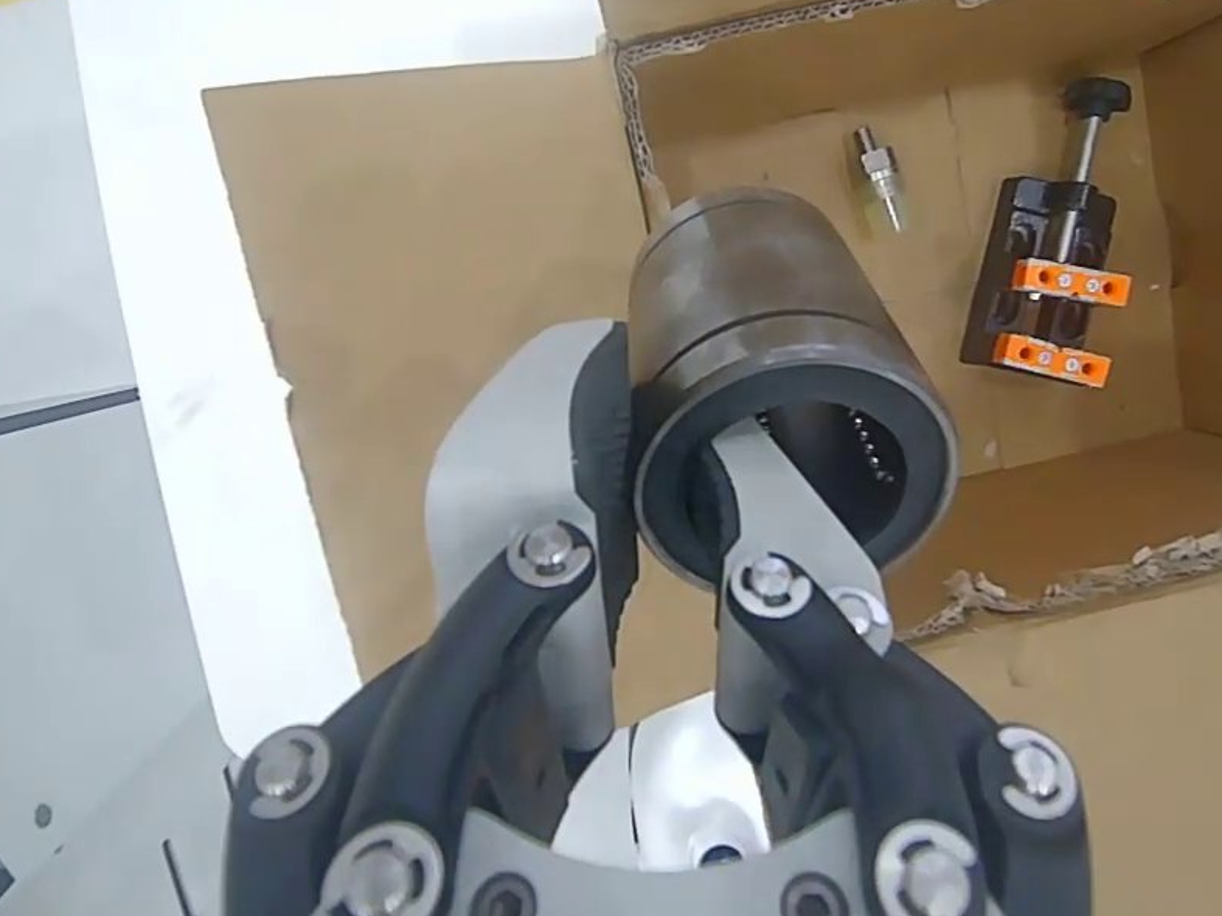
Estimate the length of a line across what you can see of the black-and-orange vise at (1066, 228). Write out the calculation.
Real size ≈ 15.6 cm
Opposite edges: (1031, 372), (1104, 78)
Size in pixels = √((1104 − 1031)² + (372 − 78)²) = 303 px
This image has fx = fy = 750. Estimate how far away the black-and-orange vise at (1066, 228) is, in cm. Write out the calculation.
Distance = focal length × real size / size in pixels = 750 × 15.6 / 303 = 38.6 cm
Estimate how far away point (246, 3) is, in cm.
38.2
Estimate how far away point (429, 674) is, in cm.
7.8
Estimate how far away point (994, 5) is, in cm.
27.3
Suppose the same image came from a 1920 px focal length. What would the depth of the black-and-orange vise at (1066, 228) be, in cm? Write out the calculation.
Distance = focal length × real size / size in pixels = 1920 × 15.6 / 303 = 98.9 cm
